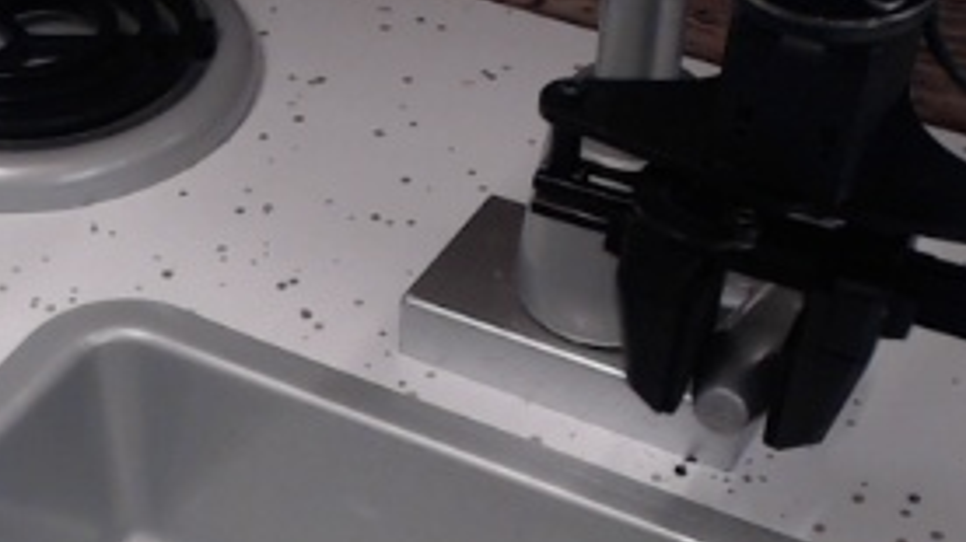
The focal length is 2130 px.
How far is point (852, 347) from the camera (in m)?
0.43
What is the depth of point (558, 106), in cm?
42.9
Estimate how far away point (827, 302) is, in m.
0.42
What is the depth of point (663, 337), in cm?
44.7
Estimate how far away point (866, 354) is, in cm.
42.6
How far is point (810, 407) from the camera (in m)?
0.44
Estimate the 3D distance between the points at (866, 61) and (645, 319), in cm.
7.9
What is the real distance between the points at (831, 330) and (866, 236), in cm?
2.0
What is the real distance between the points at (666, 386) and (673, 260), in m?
0.04
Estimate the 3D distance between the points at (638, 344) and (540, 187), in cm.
3.9
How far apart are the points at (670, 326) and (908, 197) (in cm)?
5.7
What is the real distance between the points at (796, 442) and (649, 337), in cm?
3.9
